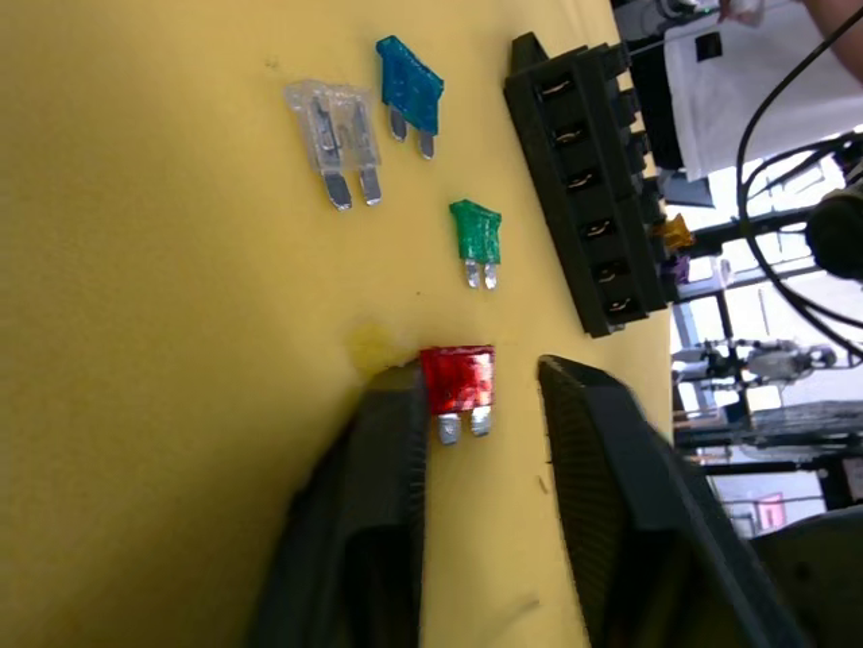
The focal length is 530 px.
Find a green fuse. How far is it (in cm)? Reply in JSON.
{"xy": [475, 234], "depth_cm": 12.6}
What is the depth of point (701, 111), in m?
1.034
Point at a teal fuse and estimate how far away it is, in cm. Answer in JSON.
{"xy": [407, 88], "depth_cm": 11.2}
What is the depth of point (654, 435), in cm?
6.8
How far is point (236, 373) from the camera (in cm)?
6.8
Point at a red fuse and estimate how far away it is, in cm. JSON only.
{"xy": [457, 380], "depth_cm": 10.4}
